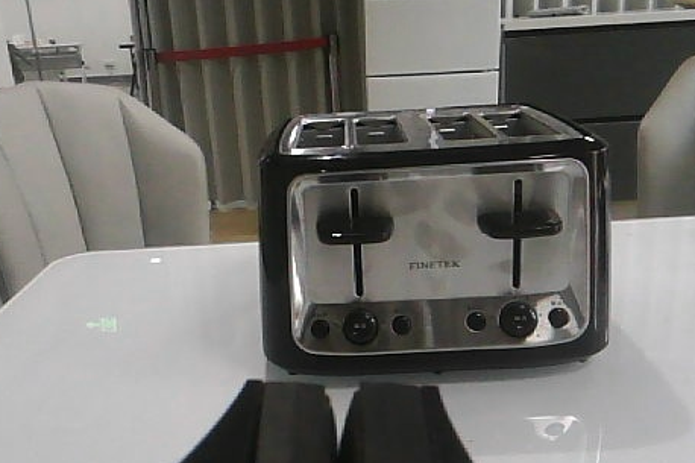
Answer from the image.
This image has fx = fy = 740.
**Question:** Not the length, the width: how wide is the toaster?
**Answer:** 24.7 cm.

**Question:** What's the camera depth reading for the toaster?
**Answer:** 52.9 cm.

